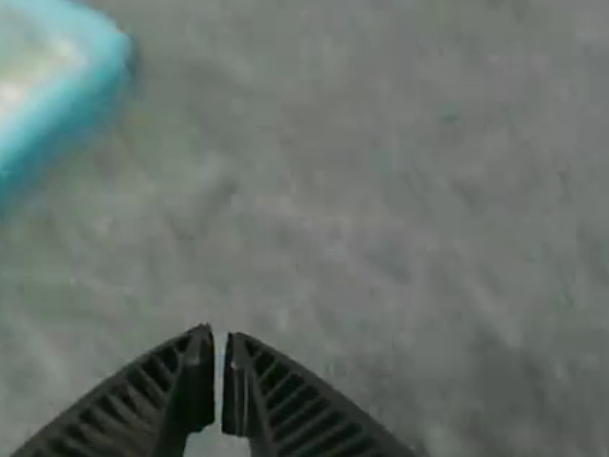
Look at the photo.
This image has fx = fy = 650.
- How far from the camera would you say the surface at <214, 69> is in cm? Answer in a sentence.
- It's 26.9 centimetres away.
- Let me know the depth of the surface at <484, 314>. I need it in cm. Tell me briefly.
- About 21.3 centimetres.
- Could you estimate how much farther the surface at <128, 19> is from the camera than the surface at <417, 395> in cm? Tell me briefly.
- Around 8.6 centimetres, I think.
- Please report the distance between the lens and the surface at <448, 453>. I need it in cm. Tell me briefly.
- 18.7 centimetres or so.
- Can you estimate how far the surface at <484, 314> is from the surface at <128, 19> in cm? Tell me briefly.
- 19.4 centimetres or so.
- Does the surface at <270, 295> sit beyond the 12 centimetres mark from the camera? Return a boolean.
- true
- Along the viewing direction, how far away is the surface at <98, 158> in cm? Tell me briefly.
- Close to 23.5 centimetres.
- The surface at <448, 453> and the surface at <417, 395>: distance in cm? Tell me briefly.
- Estimated: 1.8 centimetres.
